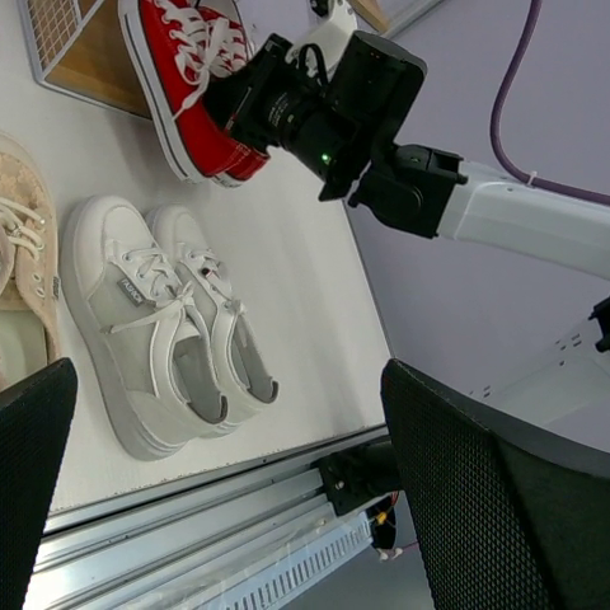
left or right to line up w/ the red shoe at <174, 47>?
left
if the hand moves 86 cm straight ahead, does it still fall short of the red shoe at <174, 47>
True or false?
false
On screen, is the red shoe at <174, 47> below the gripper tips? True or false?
false
